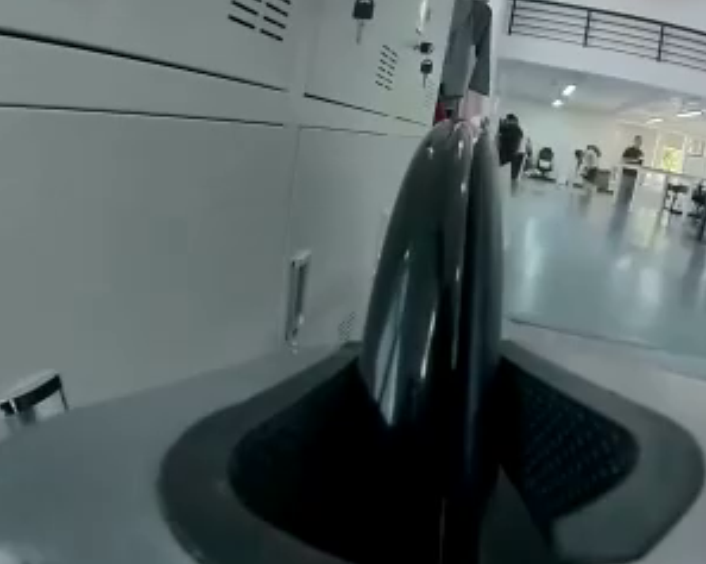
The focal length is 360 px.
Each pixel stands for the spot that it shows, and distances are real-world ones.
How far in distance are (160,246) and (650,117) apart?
7.788 meters

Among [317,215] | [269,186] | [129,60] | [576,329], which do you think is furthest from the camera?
[576,329]

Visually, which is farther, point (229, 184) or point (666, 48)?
point (666, 48)

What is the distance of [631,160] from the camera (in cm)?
496.6

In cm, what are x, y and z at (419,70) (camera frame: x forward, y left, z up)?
(59.0, -11.8, 39.7)

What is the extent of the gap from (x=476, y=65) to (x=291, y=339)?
5.477 feet

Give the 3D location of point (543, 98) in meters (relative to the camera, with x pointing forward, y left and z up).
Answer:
(5.626, -3.647, 3.397)

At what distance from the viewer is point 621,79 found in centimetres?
467.9

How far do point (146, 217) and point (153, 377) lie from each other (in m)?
0.120

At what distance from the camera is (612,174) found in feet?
16.695

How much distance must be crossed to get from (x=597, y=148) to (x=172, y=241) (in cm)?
731.1

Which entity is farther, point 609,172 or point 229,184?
point 609,172

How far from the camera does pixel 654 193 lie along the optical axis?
184.09 inches

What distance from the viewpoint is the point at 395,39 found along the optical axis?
0.448 metres

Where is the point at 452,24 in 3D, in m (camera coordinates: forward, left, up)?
(1.270, -0.419, 1.125)

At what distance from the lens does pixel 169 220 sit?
0.761ft

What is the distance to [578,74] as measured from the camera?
5.035 m

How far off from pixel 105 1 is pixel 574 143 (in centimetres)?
752.7

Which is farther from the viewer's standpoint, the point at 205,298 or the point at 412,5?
the point at 412,5

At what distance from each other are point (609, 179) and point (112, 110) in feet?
22.752

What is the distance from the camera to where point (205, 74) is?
20.7cm

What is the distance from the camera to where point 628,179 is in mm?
4625

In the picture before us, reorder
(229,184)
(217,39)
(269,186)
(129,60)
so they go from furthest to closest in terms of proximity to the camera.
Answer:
(269,186) → (229,184) → (217,39) → (129,60)
